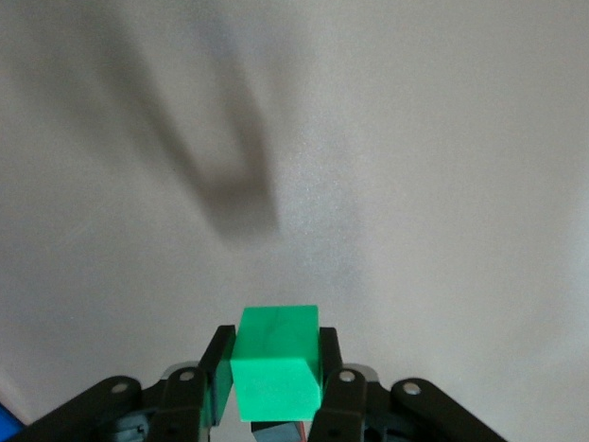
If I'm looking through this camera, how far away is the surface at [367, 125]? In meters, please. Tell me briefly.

The distance from the camera to the surface at [367, 125] is 0.204 m.

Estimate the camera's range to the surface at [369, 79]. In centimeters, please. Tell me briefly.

The range from the camera to the surface at [369, 79] is 18.9 cm.

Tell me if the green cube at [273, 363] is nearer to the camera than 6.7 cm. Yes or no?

no

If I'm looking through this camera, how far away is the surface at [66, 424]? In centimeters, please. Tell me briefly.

The surface at [66, 424] sits 9.3 cm from the camera.

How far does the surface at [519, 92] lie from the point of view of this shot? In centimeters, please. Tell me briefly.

The distance between the lens and the surface at [519, 92] is 20.2 cm.

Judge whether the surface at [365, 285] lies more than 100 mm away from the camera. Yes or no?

yes

